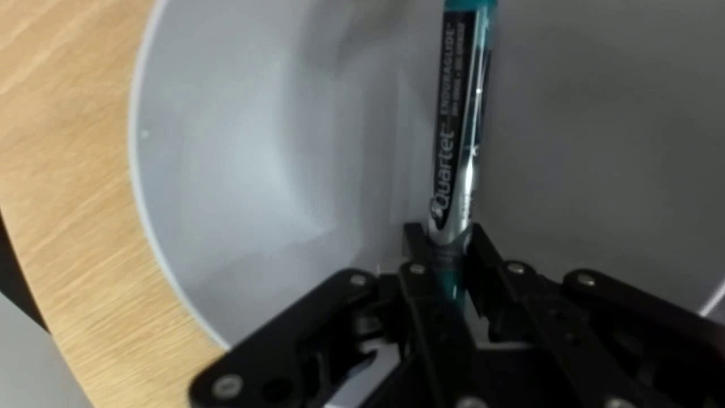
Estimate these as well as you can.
Distance between the green Quartet EnduraGlide dry-erase marker @ x=455, y=124 and point x=515, y=315 please
No need to be exact.
around 6 centimetres
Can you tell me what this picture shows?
A black gripper holds a teal-capped Quartet dry-erase marker over a pale grey, round dish or bowl on a light wood-look surface.
please estimate depth for point x=63, y=134
No need to be exact.
around 17 centimetres
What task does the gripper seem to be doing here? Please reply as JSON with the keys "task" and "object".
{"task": "picking up or placing a marker at a round dish", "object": "dry-erase marker"}
If you stretched a string from point x=63, y=134 straight to point x=674, y=164, how long would it be? No need to be exact.
around 23 centimetres
How far from the camera would you say point x=314, y=55 is? No need to be exact.
around 15 centimetres
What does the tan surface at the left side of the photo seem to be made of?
Wood, or a wood-look laminate
